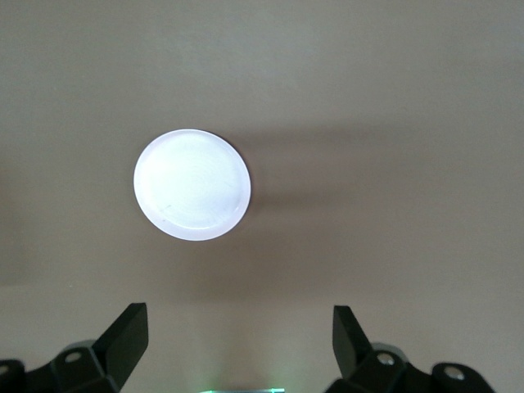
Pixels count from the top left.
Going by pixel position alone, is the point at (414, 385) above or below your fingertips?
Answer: below
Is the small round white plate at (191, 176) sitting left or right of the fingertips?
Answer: left
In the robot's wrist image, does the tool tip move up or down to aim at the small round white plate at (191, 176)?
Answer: up
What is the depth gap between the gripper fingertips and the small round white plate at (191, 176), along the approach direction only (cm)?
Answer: 36.3
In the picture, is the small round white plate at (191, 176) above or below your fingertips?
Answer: above
